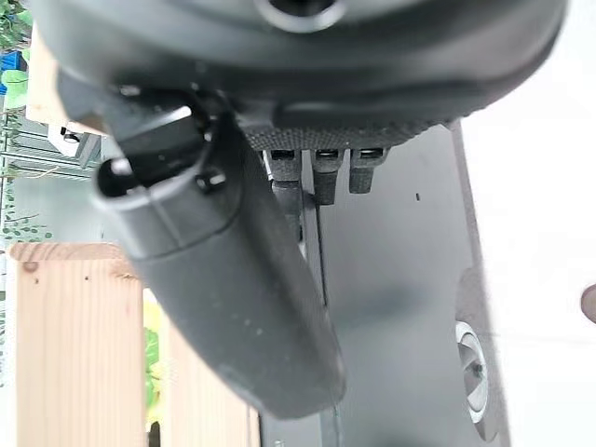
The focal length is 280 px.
[request] Pixel x=297, y=147 — depth? Tell me briefly.
[reply] I'd estimate 0.081 meters.
[request] Please give distance of pixel x=313, y=304 from pixel x=91, y=333. Tell me briefly.
[reply] I get 0.171 meters.
[request] Depth reading at pixel x=562, y=377? Tell me briefly.
[reply] 0.385 meters from the camera.
[request] So how far is pixel x=532, y=318 from pixel x=297, y=147? Tell me briefly.
[reply] About 0.505 meters, straight-line.
[request] In this picture, how far from the camera is pixel x=91, y=333? Tell me briefly.
[reply] I'd estimate 0.178 meters.
[request] Tell me the distance between the camera and pixel x=532, y=318. Tell me briefly.
[reply] Depth: 0.413 meters.
[request] Which is farther out, pixel x=60, y=367 or pixel x=313, y=304? Tell me briefly.
[reply] That would be pixel x=60, y=367.
